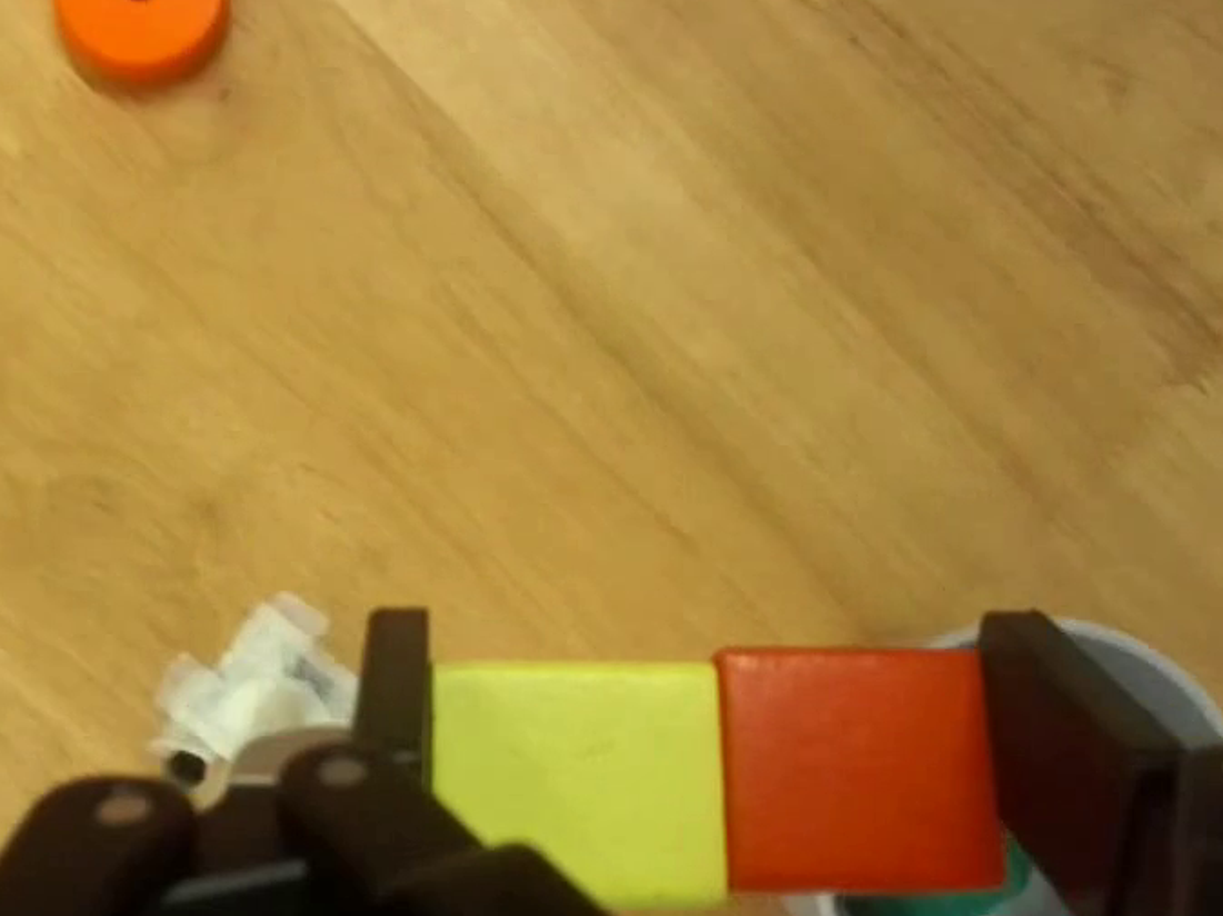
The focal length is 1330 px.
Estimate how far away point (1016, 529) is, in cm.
30.9
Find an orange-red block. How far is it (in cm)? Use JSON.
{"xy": [858, 751], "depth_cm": 16.1}
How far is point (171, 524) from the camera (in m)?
0.290
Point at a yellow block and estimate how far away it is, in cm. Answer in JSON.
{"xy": [575, 742], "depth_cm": 15.9}
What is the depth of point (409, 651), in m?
0.147
